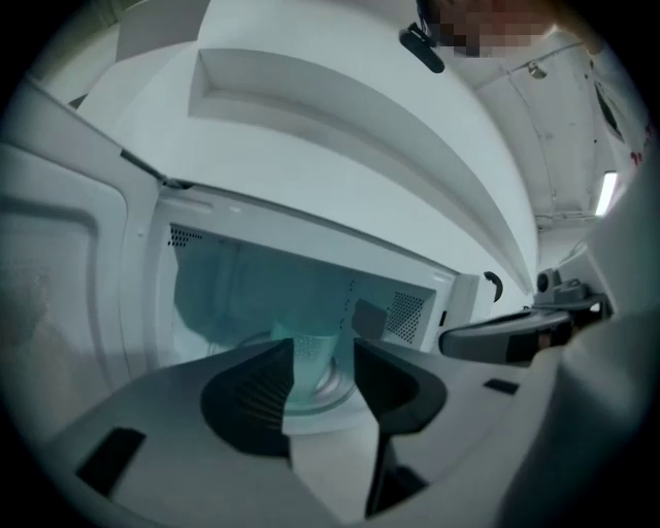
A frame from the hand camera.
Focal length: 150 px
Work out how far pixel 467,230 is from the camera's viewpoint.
Pixel 467,230 lies at roughly 66.6 cm from the camera.
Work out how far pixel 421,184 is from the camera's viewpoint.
Pixel 421,184 lies at roughly 53.0 cm from the camera.
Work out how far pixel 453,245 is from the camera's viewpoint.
Pixel 453,245 lies at roughly 61.9 cm from the camera.
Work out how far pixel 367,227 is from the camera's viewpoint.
Pixel 367,227 lies at roughly 45.6 cm from the camera.
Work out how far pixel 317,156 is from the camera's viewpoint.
Pixel 317,156 lies at roughly 39.4 cm from the camera.
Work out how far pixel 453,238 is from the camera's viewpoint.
Pixel 453,238 lies at roughly 61.7 cm from the camera.
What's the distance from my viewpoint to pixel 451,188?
The image puts pixel 451,188 at a depth of 58.3 cm.
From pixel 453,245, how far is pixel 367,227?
Measured in 3D, the distance from pixel 453,245 to pixel 367,227 is 49.5 cm.
